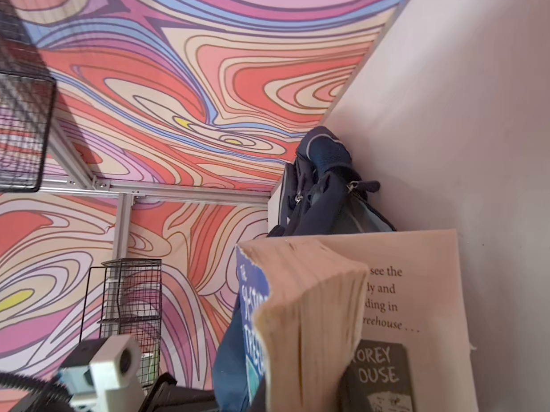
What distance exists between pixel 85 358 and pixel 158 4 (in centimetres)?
36.1

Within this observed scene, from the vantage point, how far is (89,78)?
0.508 metres

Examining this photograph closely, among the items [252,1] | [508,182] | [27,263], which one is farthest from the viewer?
[27,263]

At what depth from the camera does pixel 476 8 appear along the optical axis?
0.215 m

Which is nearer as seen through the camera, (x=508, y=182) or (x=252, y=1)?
(x=508, y=182)

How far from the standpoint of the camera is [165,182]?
2.866 feet

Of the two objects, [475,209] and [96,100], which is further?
[96,100]

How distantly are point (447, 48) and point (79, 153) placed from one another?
75.0cm

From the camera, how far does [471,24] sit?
0.219 meters

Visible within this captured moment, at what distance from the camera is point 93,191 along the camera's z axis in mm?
821

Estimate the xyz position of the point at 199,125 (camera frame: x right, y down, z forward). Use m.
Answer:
(-0.143, -0.147, 0.611)

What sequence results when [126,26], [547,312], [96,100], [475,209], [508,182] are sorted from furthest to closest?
[96,100], [126,26], [475,209], [508,182], [547,312]

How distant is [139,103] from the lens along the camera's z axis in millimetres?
559

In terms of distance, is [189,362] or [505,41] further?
[189,362]

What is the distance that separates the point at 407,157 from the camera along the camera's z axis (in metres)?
0.287

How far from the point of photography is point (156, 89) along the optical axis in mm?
521

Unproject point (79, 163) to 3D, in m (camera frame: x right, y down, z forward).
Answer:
(-0.417, -0.085, 0.710)

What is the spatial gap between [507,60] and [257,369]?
23.6 cm

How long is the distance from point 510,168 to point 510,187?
12 millimetres

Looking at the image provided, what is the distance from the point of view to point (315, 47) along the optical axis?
1.363 ft

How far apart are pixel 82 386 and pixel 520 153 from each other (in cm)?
36.2

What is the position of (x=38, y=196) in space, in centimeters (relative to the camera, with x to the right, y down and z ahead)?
(-56.4, -2.1, 80.3)

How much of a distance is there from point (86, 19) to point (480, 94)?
454 mm
